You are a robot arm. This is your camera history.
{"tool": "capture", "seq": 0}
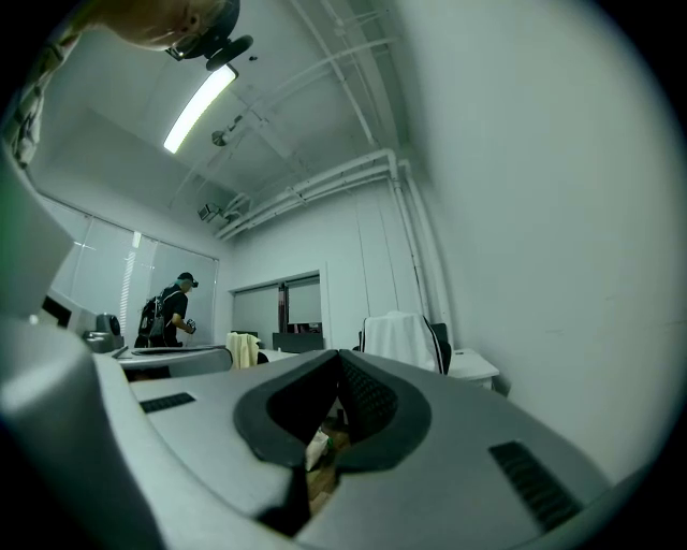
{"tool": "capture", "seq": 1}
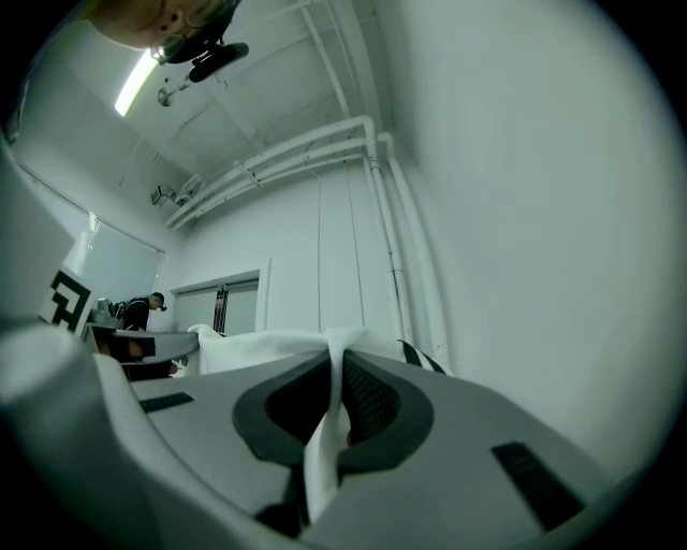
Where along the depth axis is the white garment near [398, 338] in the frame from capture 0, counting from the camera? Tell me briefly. It's 2.2 ft away.
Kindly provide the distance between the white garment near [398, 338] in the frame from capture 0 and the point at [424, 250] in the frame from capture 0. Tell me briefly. They're about 3.8 ft apart.
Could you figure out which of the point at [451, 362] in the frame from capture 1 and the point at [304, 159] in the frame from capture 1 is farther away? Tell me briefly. The point at [304, 159] in the frame from capture 1 is the more distant one.
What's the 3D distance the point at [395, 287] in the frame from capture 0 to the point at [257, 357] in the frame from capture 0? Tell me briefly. ~4.5 ft
